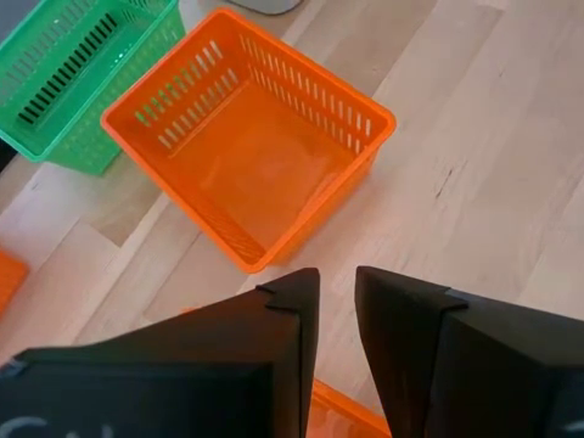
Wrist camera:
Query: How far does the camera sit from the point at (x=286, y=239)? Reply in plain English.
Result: It's about 19.0cm away.
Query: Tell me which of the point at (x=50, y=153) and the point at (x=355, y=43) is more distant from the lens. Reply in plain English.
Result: The point at (x=355, y=43) is the more distant one.
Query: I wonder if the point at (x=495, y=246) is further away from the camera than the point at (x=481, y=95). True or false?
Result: False.
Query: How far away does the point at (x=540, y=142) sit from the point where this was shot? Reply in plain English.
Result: The depth is 24.2cm.
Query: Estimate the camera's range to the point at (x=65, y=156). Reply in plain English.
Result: The depth is 26.4cm.
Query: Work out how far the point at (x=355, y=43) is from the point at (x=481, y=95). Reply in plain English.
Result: The distance is about 10.1cm.
